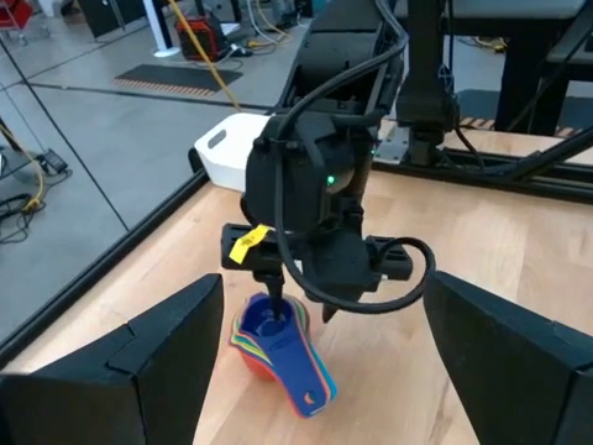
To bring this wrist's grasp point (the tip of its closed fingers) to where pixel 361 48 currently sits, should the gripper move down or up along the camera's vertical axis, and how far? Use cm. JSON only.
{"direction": "up", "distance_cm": 14.5}

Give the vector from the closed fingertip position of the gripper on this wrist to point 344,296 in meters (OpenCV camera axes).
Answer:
(0.029, 0.038, 0.207)

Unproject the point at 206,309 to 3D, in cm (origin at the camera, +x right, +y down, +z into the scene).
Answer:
(-2.0, 2.0, 9.0)

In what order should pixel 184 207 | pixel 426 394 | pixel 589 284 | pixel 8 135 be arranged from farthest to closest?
pixel 8 135, pixel 184 207, pixel 589 284, pixel 426 394

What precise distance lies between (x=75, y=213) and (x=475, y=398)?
8.445 ft

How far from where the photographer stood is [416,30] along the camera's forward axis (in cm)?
51.5

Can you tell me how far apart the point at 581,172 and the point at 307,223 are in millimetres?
540

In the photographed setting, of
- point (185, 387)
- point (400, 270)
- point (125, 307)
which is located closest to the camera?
point (185, 387)

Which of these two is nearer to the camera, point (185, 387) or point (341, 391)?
point (185, 387)

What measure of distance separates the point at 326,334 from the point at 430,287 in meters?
0.38

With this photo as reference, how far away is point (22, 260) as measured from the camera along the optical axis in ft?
6.68

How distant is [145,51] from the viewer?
4.64 metres

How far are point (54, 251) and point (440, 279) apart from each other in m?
2.35

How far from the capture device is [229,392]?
42.6 cm

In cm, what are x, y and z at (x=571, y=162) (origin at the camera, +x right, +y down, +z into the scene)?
(42.8, -9.3, 62.6)

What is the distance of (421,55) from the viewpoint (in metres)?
0.53

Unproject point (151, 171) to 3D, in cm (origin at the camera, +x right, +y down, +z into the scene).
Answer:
(-92.5, -32.6, 253.5)

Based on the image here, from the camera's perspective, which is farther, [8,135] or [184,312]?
[8,135]

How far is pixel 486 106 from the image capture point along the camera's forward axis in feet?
7.70

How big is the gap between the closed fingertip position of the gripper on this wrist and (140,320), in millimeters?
51

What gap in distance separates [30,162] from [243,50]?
223.1 centimetres

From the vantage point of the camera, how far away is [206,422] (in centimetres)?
40.5

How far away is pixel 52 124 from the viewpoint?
3289mm

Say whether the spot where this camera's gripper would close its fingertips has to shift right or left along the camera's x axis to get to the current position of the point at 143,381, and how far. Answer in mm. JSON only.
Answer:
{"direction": "left", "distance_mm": 32}

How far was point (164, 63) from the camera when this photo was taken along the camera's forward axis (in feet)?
13.75

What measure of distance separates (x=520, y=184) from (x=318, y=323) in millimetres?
380
